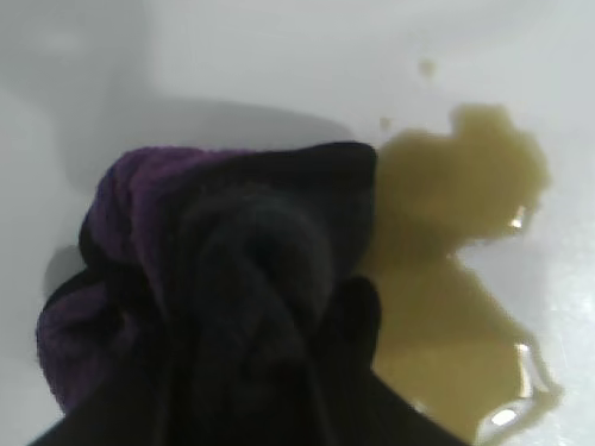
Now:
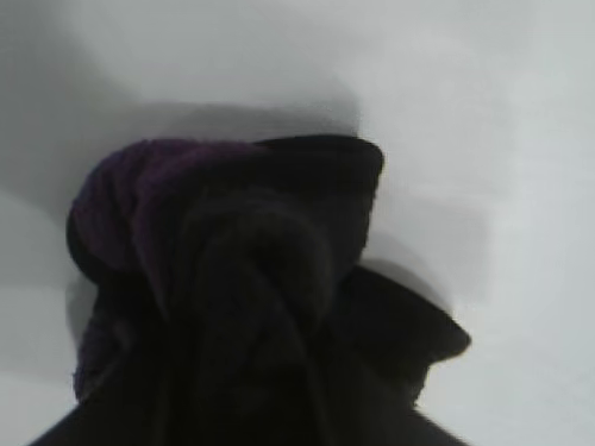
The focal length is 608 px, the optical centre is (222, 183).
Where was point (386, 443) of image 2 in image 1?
on the gripper
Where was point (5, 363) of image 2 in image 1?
out of view
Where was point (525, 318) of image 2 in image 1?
out of view
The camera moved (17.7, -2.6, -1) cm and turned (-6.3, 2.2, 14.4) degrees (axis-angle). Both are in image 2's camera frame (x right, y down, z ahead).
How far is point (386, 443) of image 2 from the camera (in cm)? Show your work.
Match in image 1: it moves with the camera, so can't triangulate
Depth by eye ~ 7.0 cm
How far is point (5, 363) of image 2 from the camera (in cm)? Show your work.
Match in image 1: out of view, so can't triangulate
Depth by eye ~ 15.9 cm
